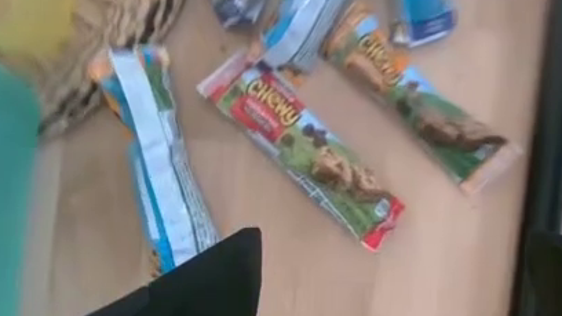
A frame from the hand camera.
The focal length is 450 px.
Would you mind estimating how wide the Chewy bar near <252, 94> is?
around 1.4 inches

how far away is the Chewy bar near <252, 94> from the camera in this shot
around 10.0 inches

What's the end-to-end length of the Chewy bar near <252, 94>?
around 5.4 inches

